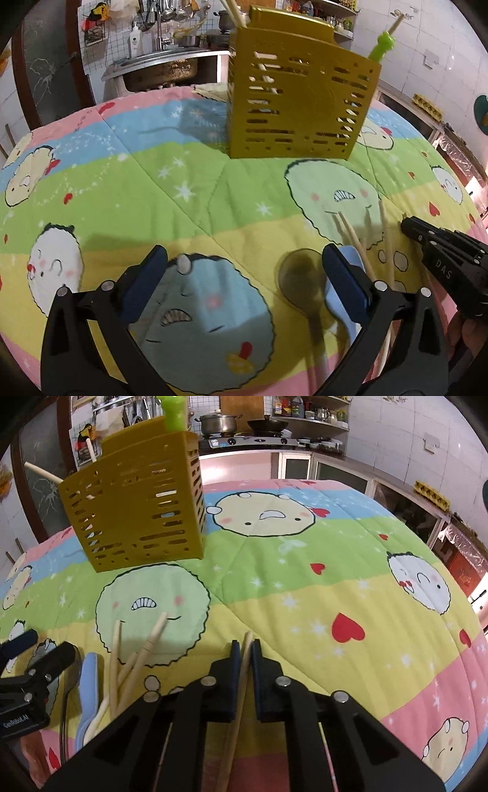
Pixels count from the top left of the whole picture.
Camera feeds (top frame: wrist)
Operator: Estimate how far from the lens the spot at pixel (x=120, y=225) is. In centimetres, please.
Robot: ~13.1 cm
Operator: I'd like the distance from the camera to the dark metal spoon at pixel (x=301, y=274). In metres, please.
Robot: ~0.118 m
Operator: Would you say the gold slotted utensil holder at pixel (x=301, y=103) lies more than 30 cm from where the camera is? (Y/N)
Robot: N
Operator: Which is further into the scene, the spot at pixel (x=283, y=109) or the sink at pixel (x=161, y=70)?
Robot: the sink at pixel (x=161, y=70)
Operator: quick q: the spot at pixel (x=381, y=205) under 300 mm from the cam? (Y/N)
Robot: Y
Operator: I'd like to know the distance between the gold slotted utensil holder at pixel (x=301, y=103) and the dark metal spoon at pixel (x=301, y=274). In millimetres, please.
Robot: ~145 mm
